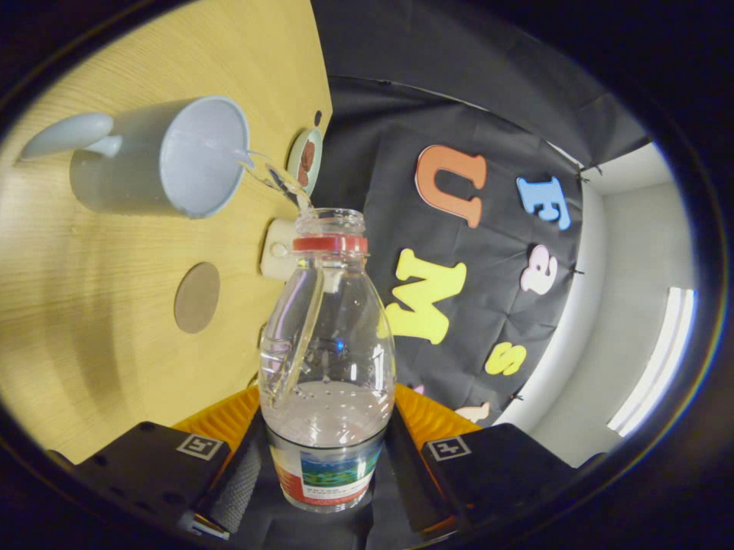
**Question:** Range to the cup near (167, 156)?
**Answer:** Approx. 6.9 cm.

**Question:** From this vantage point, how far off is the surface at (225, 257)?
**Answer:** Approx. 32.0 cm.

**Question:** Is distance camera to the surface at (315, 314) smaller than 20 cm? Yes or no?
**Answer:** Yes.

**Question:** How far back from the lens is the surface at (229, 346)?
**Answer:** Approx. 38.9 cm.

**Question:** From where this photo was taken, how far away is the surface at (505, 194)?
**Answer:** Approx. 86.7 cm.

